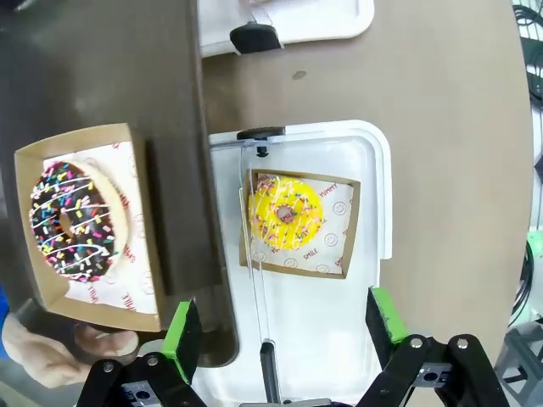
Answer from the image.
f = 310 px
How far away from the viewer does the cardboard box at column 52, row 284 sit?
8.1 inches
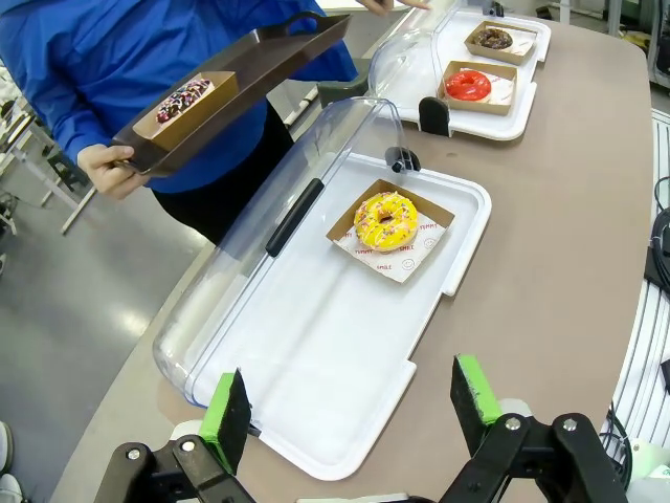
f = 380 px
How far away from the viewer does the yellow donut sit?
21.6 inches
